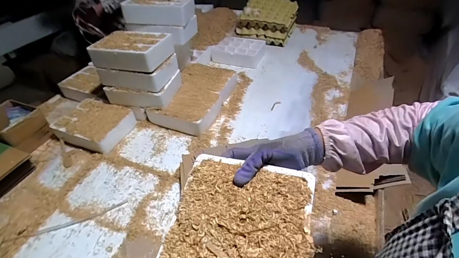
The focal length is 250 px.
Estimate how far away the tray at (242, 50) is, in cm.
136.0
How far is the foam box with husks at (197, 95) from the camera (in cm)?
104.5
